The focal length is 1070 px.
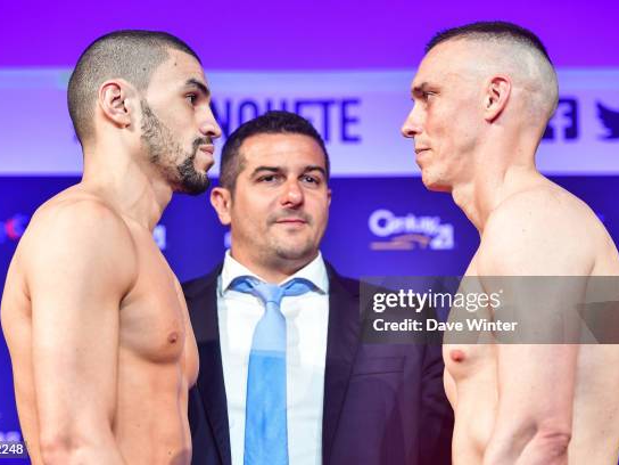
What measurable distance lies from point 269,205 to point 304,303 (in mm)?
374

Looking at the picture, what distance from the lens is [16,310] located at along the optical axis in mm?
2599

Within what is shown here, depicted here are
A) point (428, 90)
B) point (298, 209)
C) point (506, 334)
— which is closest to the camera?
point (506, 334)

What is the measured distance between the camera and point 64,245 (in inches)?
96.5

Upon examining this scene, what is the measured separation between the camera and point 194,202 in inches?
171

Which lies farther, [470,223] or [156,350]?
[470,223]

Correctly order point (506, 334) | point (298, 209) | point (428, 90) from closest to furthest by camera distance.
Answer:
1. point (506, 334)
2. point (428, 90)
3. point (298, 209)

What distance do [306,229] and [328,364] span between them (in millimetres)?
496

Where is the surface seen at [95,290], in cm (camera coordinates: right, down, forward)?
(-49, 13, 244)

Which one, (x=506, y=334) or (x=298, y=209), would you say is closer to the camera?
(x=506, y=334)

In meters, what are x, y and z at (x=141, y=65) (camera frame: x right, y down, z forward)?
(-0.45, -0.44, 2.85)

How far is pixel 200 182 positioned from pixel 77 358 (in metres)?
0.72

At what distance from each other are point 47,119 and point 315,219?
1260mm

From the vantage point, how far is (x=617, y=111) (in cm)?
432

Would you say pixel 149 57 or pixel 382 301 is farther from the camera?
pixel 382 301

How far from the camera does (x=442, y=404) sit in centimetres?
367

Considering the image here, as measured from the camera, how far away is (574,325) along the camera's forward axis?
2.59m

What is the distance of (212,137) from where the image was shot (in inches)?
117

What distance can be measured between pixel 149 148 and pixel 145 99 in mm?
131

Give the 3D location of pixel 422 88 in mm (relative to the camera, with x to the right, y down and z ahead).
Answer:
(328, -418, 3119)

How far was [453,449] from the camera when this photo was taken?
2833 mm

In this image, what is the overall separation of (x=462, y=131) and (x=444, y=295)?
117 centimetres

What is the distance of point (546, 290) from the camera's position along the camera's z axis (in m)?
2.57
